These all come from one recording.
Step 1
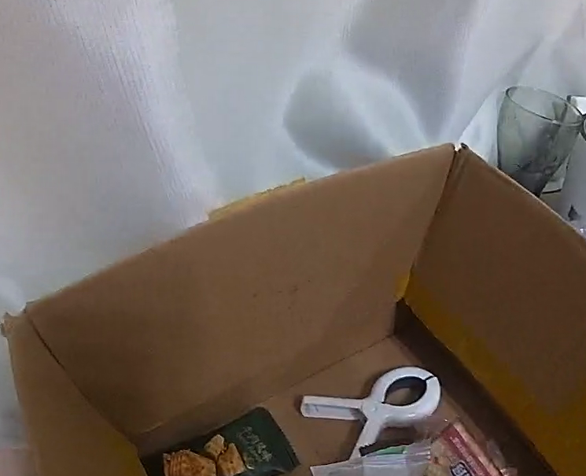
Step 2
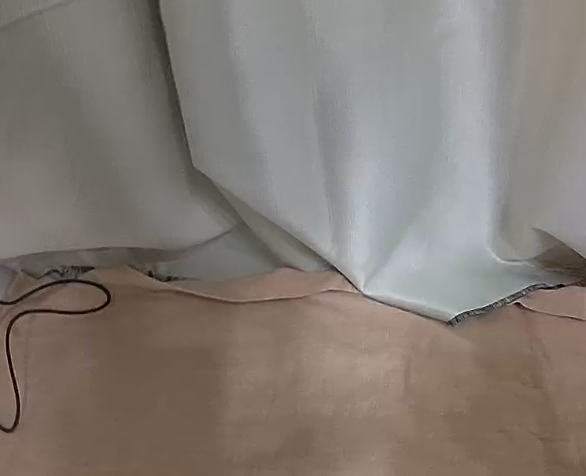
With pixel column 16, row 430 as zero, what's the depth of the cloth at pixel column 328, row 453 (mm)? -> -50 mm.
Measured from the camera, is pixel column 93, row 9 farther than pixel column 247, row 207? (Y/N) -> N.
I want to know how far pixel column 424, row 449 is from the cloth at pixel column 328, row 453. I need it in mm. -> 72 mm.
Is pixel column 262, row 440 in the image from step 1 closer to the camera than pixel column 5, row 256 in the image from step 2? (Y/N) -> Y.
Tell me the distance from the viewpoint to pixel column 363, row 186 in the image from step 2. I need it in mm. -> 386 mm.
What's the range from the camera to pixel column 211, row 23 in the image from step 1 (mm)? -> 247 mm.
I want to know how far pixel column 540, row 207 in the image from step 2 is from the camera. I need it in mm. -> 361 mm.
